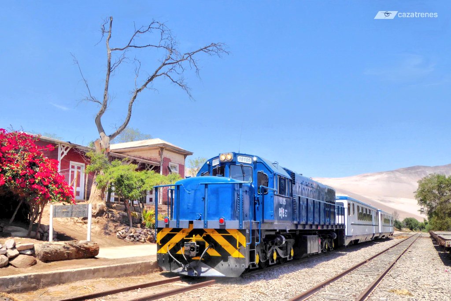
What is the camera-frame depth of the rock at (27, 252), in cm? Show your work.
Edges: (19, 253), (34, 251)
True size parallel to the image plane ≈ 33.7 cm
Size in the image = √((34 - 19)² + (253 - 251)²) = 15 px
Focal length ≈ 380 px
Distance = focal length × true size / size in the image = 380 × 33.7 / 15 = 853.7 cm
